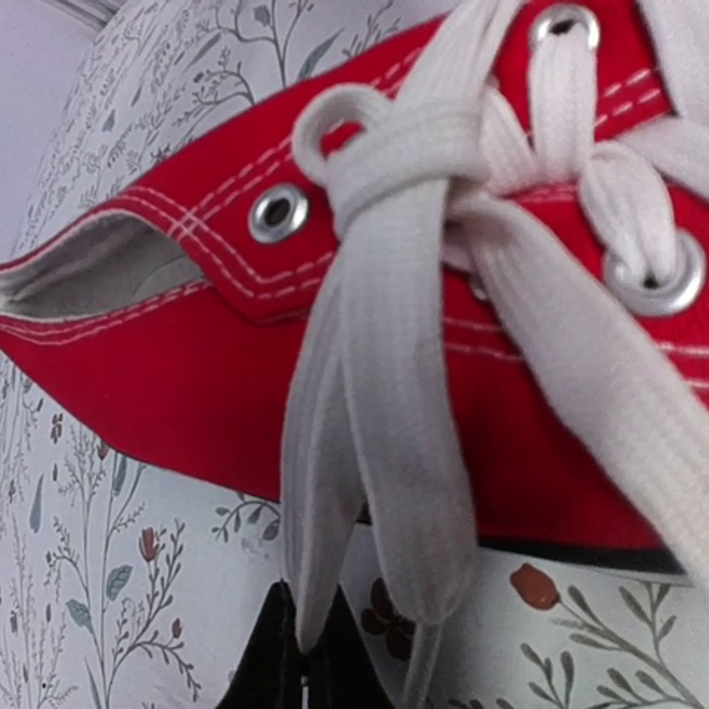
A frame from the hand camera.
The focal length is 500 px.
the knot at [408, 146] target offset from the gripper tips: right by 0 inches, up by 3 inches, back by 0 inches
